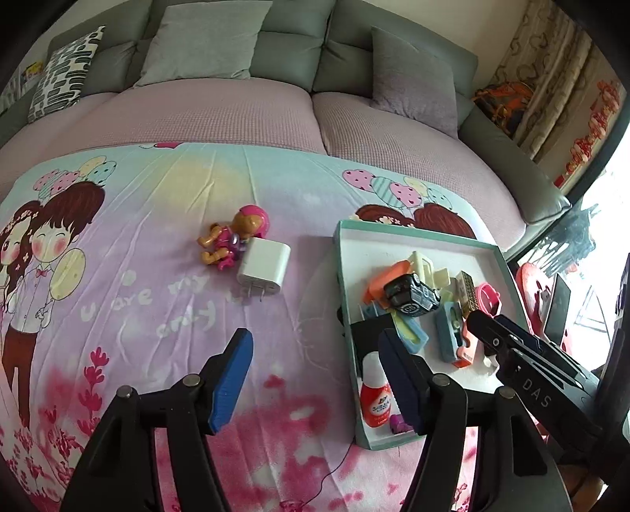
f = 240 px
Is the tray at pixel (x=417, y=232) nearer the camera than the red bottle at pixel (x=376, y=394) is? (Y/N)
N

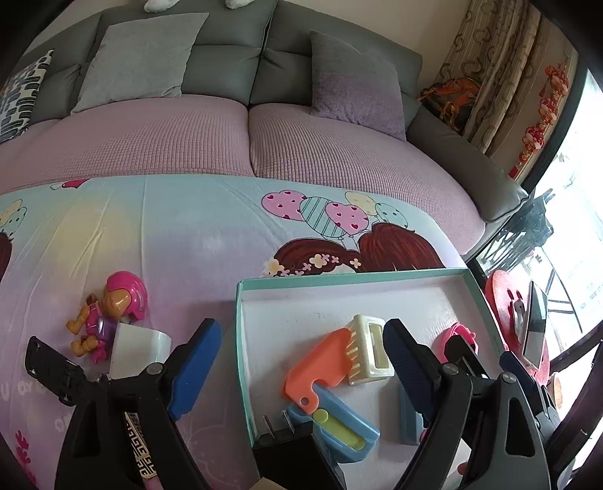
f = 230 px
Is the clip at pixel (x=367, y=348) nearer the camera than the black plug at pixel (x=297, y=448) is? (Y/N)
N

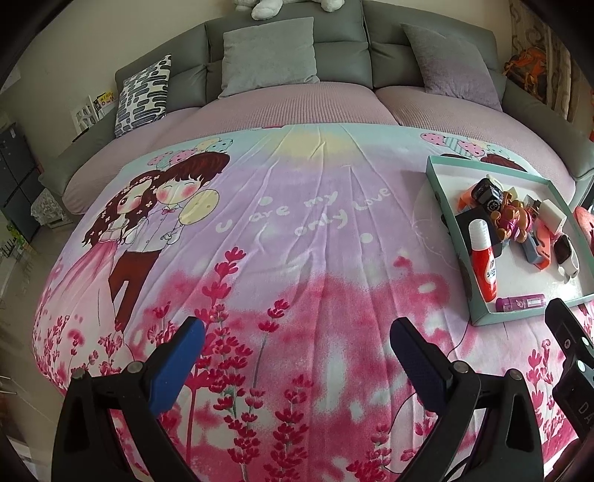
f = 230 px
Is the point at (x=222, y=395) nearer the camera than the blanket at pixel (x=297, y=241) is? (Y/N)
Y

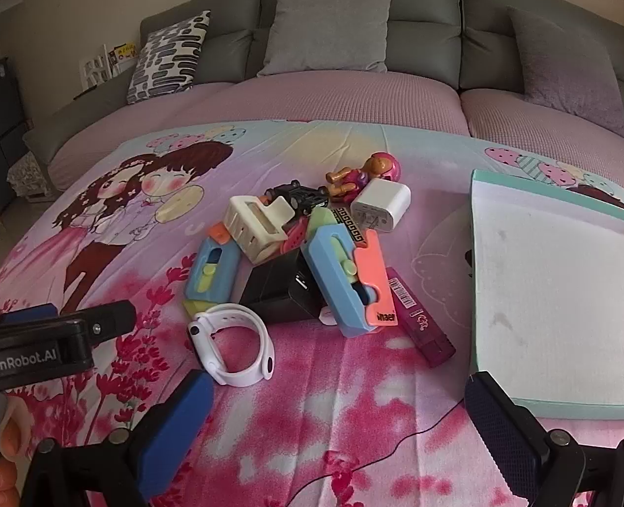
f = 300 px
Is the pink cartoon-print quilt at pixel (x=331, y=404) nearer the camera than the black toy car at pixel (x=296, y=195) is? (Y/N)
Y

